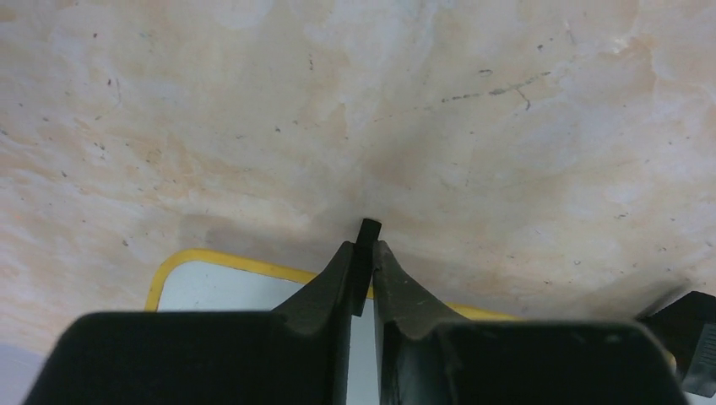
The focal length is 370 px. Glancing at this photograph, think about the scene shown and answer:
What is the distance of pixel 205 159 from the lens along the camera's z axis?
0.16m

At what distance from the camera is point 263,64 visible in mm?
125

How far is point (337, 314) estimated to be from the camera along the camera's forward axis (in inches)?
3.18

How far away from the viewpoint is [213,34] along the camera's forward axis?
121 millimetres

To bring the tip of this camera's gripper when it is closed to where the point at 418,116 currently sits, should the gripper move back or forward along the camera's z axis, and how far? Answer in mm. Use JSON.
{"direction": "back", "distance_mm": 21}

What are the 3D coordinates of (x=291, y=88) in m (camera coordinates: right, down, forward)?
(-0.026, -0.041, 0.130)

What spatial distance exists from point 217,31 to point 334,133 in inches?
2.05

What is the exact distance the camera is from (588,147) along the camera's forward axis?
0.406ft

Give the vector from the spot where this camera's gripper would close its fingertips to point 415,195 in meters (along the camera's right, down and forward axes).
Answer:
(0.022, -0.022, 0.005)

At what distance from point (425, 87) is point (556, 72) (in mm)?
39

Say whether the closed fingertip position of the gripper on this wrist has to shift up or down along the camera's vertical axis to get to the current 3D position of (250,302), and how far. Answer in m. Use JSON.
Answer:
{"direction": "down", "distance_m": 0.029}

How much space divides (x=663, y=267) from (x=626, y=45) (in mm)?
107

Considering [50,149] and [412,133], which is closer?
[412,133]

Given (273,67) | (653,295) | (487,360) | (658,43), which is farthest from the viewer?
(653,295)

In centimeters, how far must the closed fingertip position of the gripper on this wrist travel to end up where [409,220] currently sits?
2.9

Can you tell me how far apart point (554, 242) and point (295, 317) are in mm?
128

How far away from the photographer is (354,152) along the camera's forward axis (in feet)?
0.47

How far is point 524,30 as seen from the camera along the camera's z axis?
103 millimetres

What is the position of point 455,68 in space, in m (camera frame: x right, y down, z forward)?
(0.029, -0.042, 0.114)

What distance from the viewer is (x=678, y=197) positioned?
0.13 metres

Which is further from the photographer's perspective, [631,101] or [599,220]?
[599,220]

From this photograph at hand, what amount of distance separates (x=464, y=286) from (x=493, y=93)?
11.1 cm

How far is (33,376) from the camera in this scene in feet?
1.54

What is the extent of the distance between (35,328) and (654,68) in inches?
22.16

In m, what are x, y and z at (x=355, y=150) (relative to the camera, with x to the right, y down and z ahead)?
(-0.003, -0.020, 0.144)

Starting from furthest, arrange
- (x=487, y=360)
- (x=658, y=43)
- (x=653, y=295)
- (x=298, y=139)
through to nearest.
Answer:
(x=653, y=295), (x=298, y=139), (x=658, y=43), (x=487, y=360)

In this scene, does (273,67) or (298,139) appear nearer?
(273,67)
